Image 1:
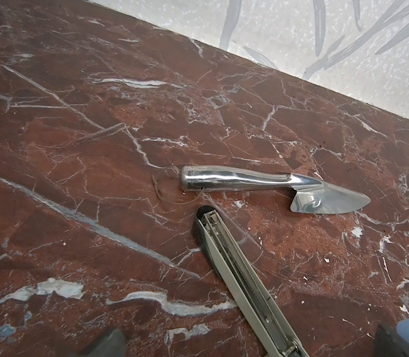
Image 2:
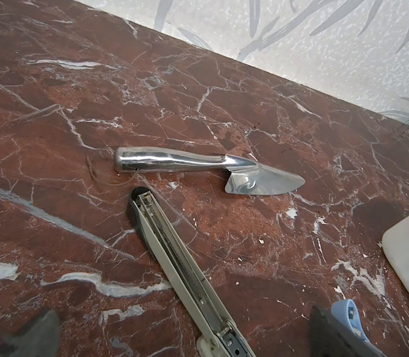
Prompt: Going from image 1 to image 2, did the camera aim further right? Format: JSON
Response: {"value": "yes"}

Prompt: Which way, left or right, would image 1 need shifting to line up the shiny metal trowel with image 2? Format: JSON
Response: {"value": "left"}

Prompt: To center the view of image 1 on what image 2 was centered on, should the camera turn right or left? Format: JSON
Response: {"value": "right"}

